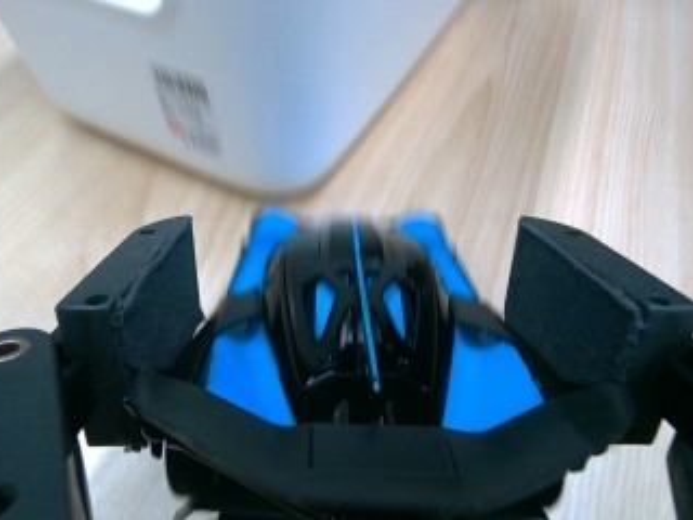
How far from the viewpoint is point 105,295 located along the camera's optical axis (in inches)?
2.88

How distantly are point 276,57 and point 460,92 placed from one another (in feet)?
0.507

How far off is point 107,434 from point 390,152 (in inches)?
7.74

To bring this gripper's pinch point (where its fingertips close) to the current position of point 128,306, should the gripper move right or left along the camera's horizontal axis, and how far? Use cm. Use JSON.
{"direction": "left", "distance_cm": 3.4}

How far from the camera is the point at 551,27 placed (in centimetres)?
32.1

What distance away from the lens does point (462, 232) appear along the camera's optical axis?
0.701ft

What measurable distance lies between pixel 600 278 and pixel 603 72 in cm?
26.4

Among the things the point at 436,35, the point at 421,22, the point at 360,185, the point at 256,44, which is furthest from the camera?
the point at 436,35

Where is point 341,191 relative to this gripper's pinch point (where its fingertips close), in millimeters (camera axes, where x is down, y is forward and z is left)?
(-28, 118, 2)

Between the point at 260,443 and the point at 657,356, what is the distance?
2.44 inches

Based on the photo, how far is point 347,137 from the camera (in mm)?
223

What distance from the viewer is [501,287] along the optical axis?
19.7 centimetres

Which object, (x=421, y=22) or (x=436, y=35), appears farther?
(x=436, y=35)

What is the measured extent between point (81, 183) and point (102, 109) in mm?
38

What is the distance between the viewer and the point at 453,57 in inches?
11.63

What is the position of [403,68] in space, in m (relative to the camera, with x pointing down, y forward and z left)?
(-0.108, 0.266, -0.032)

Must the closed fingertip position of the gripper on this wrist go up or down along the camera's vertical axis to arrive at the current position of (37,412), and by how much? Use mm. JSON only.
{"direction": "down", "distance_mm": 24}

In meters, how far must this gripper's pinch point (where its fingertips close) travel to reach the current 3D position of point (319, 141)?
0.099

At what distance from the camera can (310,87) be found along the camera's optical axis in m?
0.170

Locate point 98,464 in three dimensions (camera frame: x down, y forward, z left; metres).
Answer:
(0.068, 0.151, 0.082)

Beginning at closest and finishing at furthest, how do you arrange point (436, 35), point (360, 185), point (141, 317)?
point (141, 317) → point (360, 185) → point (436, 35)

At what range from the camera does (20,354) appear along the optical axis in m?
0.066

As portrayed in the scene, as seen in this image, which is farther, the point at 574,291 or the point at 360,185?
the point at 360,185

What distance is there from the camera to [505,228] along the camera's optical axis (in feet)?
0.709

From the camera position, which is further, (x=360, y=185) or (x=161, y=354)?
(x=360, y=185)

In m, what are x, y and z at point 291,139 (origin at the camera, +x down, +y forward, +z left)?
(-0.047, 0.183, 0.022)

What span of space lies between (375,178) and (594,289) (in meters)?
0.158
